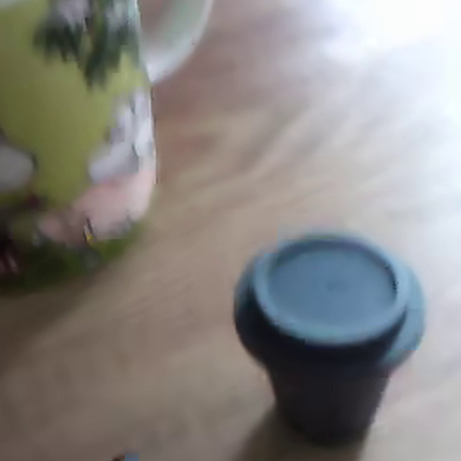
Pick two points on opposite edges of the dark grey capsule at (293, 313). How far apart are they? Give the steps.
Real size ~ 3.4 cm
Endpoints: (237, 280), (392, 373)
Size in pixels = sqrt((392 - 237)**2 + (373 - 280)**2) = 181 px
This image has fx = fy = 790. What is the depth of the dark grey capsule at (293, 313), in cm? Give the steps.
Distance = focal length * real size / size in pixels = 790 * 3.4 / 181 = 14.8 cm
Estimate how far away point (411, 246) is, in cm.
21.1
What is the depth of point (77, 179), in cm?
17.8
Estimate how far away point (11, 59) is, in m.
0.15
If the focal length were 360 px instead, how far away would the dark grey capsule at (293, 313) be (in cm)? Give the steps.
Distance = focal length * real size / size in pixels = 360 * 3.4 / 181 = 6.8 cm
